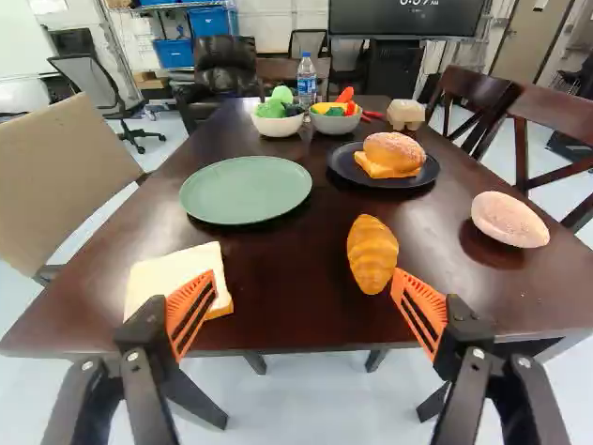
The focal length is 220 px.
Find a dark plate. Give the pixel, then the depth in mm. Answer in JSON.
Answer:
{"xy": [428, 176], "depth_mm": 465}

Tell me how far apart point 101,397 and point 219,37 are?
3.227 meters

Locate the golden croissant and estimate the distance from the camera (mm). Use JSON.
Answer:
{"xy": [372, 253], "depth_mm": 265}

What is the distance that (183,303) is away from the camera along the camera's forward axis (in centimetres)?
13.6

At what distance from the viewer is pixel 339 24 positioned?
247.8 cm

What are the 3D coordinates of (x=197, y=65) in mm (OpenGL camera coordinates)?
(-1122, 1779, -2659)

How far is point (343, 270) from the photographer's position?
0.291 metres

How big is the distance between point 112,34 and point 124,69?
1.459 feet

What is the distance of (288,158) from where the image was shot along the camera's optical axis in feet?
1.882

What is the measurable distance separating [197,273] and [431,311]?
0.815ft

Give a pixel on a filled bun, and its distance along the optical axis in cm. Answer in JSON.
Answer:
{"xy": [394, 153], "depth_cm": 44.8}

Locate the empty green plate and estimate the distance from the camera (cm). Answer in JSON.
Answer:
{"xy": [246, 191], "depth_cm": 44.2}

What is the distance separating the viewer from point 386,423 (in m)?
0.675

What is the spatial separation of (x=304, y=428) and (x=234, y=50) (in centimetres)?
319.0

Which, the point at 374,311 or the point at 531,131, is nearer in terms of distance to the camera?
the point at 374,311

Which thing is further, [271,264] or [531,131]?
[531,131]

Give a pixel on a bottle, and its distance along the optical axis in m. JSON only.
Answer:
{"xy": [307, 78], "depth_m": 0.684}

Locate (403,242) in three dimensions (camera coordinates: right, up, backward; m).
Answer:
(0.162, -0.032, -0.328)

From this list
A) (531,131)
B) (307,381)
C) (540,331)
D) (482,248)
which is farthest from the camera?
(531,131)

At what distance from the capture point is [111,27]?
10.678ft

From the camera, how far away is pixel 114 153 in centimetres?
74.3

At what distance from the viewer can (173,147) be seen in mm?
2675
